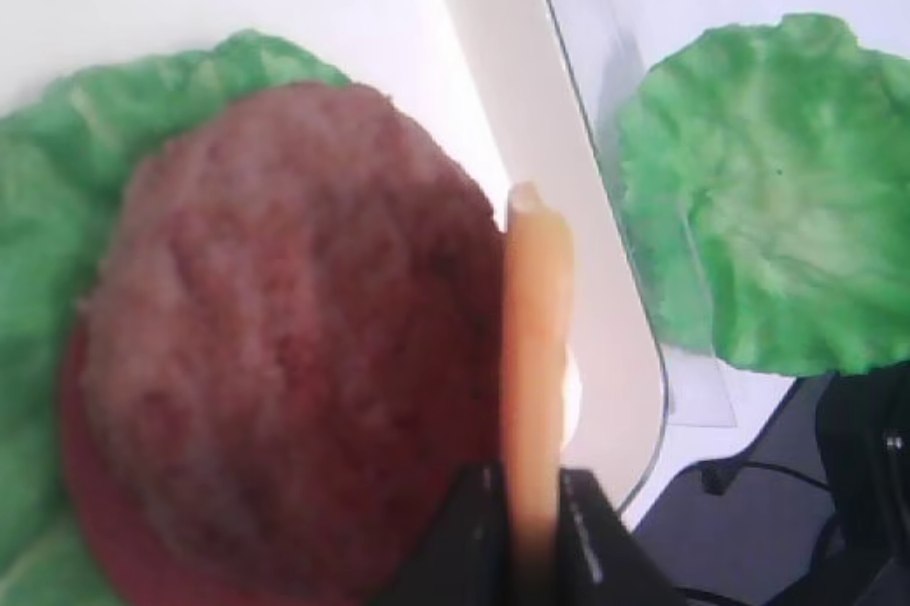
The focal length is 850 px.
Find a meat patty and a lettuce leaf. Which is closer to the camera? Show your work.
Meat patty: at (294, 309), depth ≈ 12.5 cm
Lettuce leaf: at (816, 198), depth ≈ 25.2 cm
Depths: 12.5 < 25.2
Answer: meat patty
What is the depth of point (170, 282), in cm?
11.5
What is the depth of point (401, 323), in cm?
14.1
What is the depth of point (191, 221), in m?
0.117
